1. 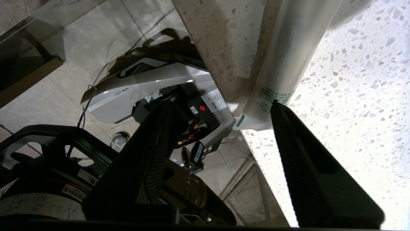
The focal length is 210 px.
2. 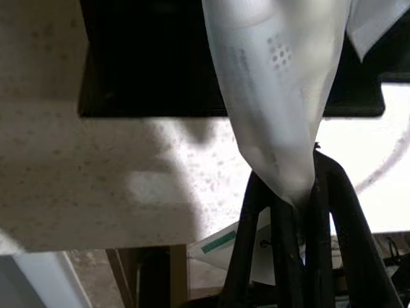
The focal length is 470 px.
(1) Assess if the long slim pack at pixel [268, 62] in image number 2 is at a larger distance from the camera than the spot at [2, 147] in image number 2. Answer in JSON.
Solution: {"value": false}
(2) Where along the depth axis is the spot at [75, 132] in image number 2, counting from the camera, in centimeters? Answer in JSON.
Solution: {"value_cm": 20.7}
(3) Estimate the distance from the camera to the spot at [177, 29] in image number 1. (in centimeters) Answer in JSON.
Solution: {"value_cm": 93.6}
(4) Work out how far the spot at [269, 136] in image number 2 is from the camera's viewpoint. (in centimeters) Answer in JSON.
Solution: {"value_cm": 10.1}
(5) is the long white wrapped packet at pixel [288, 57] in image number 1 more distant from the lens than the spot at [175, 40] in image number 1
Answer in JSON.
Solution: {"value": false}
